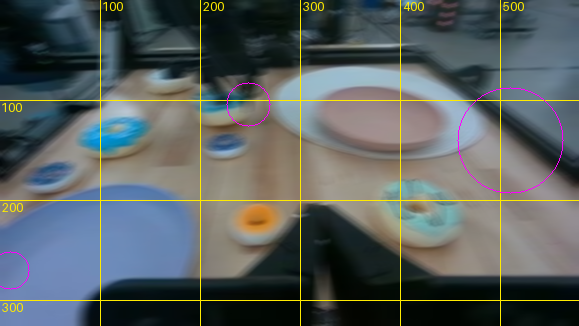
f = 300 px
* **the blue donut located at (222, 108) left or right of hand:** Left
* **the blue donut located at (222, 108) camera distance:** 463 mm
